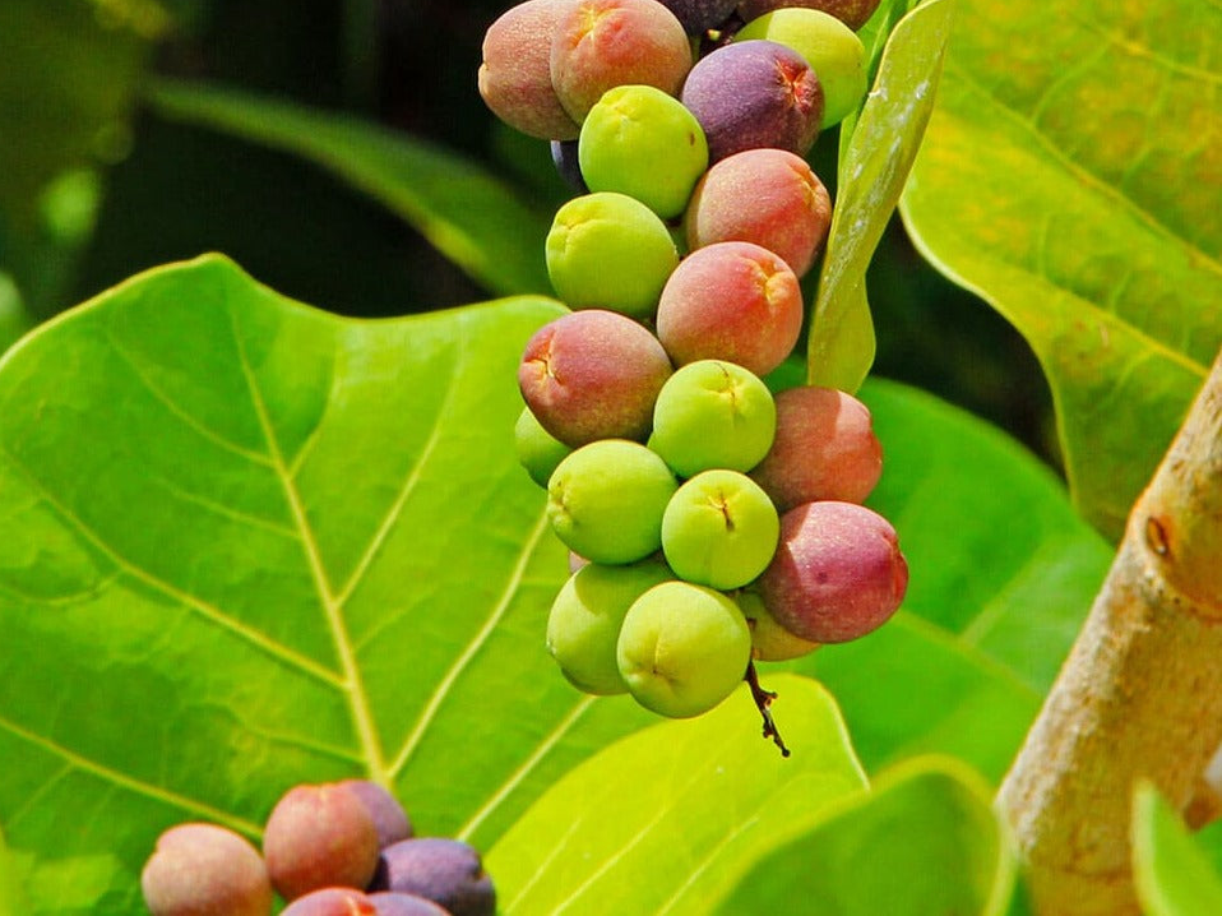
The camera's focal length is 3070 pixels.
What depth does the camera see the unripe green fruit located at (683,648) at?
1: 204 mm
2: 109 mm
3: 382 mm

3

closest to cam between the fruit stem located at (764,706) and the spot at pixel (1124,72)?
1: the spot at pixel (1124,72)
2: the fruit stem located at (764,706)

2

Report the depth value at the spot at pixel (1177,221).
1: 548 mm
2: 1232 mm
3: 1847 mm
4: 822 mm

1

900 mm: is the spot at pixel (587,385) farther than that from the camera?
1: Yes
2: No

2

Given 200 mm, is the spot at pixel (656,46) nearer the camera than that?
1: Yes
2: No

2

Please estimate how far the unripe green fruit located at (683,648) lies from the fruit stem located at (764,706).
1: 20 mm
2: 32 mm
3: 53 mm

2

